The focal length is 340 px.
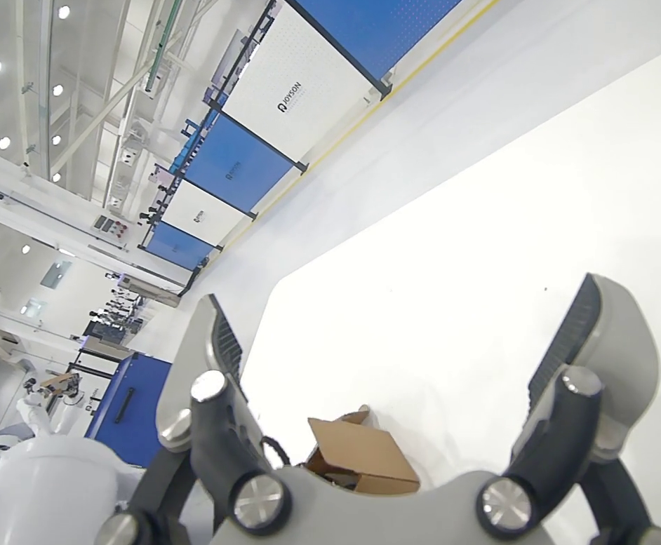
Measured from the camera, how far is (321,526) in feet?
0.183

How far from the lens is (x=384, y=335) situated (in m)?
0.496

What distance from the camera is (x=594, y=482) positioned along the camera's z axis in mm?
67

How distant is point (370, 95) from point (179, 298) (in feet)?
15.207

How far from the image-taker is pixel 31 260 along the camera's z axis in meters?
5.795

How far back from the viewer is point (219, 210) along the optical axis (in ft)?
16.833

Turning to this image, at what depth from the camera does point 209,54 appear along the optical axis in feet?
14.281

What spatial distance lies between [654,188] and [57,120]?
7028 mm

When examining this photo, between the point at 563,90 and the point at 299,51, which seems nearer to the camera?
the point at 563,90

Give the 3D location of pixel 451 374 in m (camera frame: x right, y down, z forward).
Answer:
(0.141, 0.115, 0.367)

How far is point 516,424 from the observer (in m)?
0.284

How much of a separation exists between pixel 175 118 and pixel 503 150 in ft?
18.577

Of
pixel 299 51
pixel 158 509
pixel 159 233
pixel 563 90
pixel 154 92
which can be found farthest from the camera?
pixel 159 233

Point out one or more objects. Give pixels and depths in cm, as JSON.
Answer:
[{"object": "carton", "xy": [363, 455], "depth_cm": 34.1}]

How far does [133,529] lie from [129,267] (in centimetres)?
645.4

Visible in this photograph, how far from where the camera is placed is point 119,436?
4.439 ft

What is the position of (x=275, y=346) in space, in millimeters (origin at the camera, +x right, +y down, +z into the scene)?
(-115, 169, 788)

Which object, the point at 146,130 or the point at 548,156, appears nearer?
the point at 548,156
